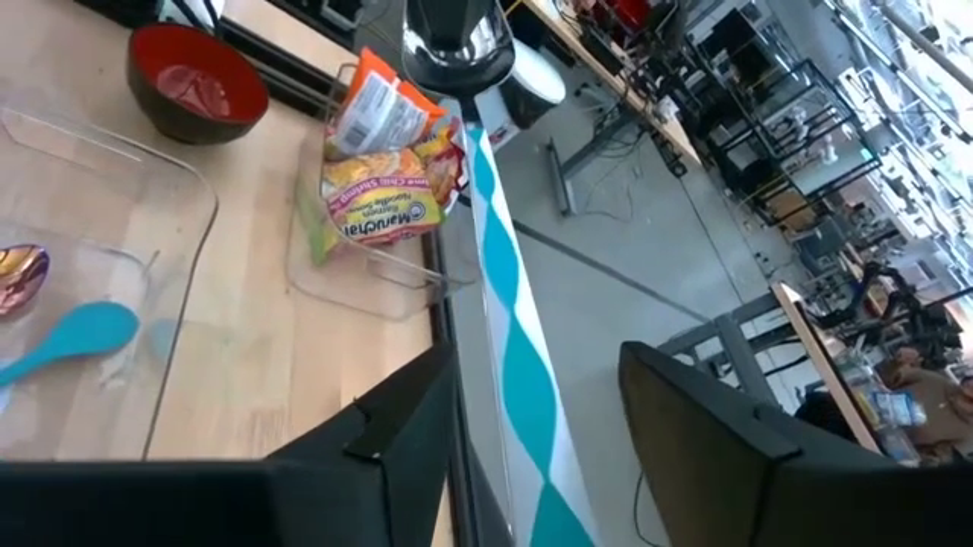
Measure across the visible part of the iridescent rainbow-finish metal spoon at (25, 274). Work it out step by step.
True size ≈ 3.8 cm
Edges: (25, 245), (25, 304)
Size in pixels = 304 − 245 = 59 px
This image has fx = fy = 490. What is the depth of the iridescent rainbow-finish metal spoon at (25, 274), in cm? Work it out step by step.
Distance = focal length × true size / size in pixels = 490 × 3.8 / 59 = 31.6 cm
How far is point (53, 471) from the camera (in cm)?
3.5
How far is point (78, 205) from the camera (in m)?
0.371
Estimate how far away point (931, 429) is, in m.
1.957
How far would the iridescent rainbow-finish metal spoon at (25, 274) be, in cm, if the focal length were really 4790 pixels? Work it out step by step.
Distance = focal length × true size / size in pixels = 4790 × 3.8 / 59 = 308.5 cm
